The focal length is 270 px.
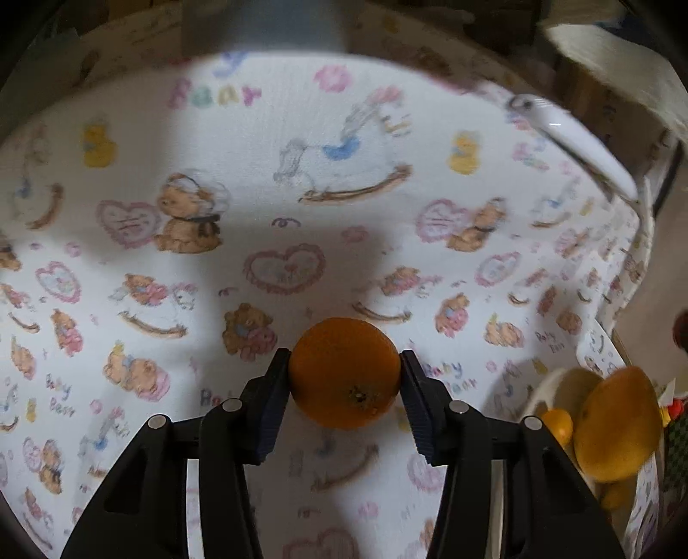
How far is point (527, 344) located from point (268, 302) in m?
0.210

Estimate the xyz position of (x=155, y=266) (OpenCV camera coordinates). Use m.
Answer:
(-0.081, -0.009, 0.093)

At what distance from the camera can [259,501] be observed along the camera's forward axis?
0.296ft

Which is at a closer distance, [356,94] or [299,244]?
[356,94]

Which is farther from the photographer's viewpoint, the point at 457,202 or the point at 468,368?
the point at 468,368

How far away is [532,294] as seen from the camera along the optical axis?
0.634 ft

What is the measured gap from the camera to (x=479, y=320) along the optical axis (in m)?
0.182

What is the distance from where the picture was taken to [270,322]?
0.135 meters

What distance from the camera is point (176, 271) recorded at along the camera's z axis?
99mm

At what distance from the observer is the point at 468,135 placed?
0.261ft

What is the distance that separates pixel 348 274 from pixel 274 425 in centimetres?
7.5

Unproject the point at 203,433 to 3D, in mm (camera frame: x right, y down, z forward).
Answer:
(-41, 43, 61)

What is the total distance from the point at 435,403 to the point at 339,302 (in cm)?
7.6

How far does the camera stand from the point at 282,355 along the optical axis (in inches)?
4.27

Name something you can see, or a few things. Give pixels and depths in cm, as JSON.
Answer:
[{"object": "bear-print cloth", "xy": [300, 128], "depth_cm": 6.9}, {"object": "white bowl", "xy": [542, 387], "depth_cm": 12.5}]

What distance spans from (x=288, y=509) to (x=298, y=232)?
128mm

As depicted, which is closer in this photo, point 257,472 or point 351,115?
point 351,115

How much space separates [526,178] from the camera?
98 millimetres
